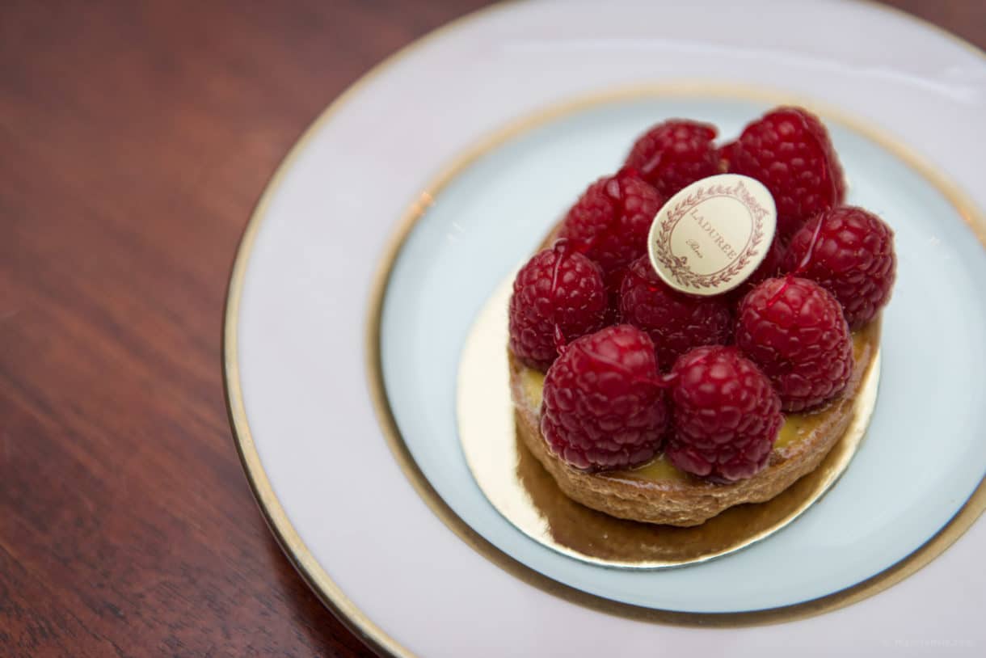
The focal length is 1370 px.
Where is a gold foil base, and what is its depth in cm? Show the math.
Pixel: (594, 526)
Edges: (461, 434), (792, 520)
Span in the image = sqrt((792 - 461)**2 + (520 - 434)**2) = 342 px
Actual span ~ 6.5 cm
Depth = focal length * actual span / span in the image = 1370 * 6.5 / 342 = 26.0 cm
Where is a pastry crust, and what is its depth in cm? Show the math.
Pixel: (682, 486)
Edges: (555, 479), (845, 429)
Span in the image = sqrt((845 - 555)**2 + (479 - 429)**2) = 294 px
Actual span ~ 5.4 cm
Depth = focal length * actual span / span in the image = 1370 * 5.4 / 294 = 25.2 cm
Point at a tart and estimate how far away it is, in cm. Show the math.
Pixel: (691, 356)
Edges: (561, 489), (839, 164)
Span in the image = sqrt((839 - 561)**2 + (489 - 164)**2) = 428 px
Actual span ~ 7.7 cm
Depth = focal length * actual span / span in the image = 1370 * 7.7 / 428 = 24.6 cm
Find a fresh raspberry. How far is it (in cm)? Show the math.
Pixel: (604, 401)
Edges: (591, 470), (620, 325)
Span in the image = sqrt((620 - 591)**2 + (470 - 325)**2) = 148 px
Actual span ~ 2.5 cm
Depth = focal length * actual span / span in the image = 1370 * 2.5 / 148 = 23.1 cm
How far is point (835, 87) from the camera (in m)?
0.307
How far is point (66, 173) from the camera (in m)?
0.320
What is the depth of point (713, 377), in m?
0.228
